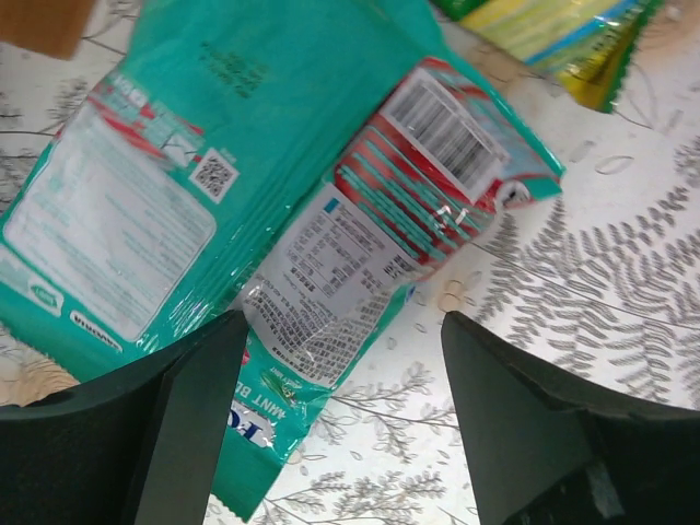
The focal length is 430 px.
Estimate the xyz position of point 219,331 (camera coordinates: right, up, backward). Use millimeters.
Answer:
(-39, -19, -125)

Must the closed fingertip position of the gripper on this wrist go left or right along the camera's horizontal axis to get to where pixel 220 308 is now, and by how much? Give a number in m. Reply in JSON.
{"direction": "left", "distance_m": 0.039}

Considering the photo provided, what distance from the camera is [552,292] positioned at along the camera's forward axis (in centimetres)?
16.2

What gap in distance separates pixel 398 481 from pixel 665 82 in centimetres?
18.4

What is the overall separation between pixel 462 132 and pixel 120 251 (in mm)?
113

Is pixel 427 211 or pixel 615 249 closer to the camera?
pixel 427 211

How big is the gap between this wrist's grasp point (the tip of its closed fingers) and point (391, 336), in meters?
0.03

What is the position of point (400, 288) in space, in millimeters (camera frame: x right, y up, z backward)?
(15, -6, -133)

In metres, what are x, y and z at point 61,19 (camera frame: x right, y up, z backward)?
(-0.092, 0.079, -0.134)

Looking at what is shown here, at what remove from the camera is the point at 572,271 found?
0.16m

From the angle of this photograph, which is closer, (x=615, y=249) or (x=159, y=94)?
(x=159, y=94)

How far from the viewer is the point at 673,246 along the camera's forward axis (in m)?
0.16

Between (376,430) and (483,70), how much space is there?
14.3 centimetres

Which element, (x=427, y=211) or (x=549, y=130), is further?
(x=549, y=130)

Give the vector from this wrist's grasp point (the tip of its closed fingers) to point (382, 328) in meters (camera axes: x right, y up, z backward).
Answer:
(0.014, -0.002, 0.005)

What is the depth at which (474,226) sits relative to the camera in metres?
0.13

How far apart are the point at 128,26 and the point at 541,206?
153 millimetres

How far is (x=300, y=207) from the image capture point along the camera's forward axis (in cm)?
12.6

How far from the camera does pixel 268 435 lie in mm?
150

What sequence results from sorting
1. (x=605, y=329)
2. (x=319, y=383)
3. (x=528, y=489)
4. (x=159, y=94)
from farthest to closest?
(x=605, y=329) → (x=319, y=383) → (x=159, y=94) → (x=528, y=489)

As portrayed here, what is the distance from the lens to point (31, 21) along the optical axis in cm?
13.4

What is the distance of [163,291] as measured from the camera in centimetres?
13.9

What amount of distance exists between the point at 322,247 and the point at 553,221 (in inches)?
3.46

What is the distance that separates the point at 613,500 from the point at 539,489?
0.061ft

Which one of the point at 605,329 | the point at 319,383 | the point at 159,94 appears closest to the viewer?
the point at 159,94

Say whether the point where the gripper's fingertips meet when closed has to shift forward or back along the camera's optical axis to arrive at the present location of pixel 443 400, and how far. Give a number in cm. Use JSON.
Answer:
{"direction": "forward", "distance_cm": 2.5}

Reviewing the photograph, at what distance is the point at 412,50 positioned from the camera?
12.1 cm
